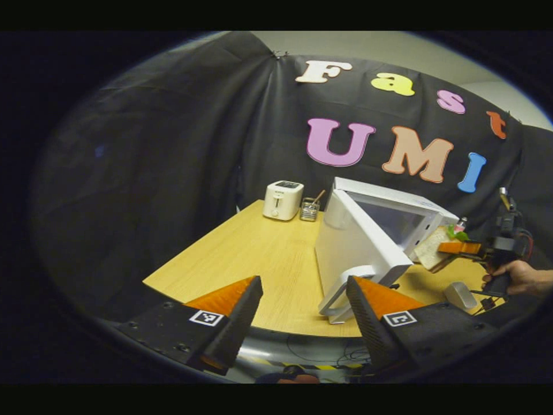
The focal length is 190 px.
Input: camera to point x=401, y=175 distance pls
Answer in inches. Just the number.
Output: 27.6
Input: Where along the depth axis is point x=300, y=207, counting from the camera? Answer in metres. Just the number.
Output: 0.897
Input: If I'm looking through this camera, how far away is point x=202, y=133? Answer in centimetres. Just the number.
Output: 62.4
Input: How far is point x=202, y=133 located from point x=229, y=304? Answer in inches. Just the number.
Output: 27.9
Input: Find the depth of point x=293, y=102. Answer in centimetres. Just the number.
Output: 73.1
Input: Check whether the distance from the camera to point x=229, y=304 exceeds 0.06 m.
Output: yes
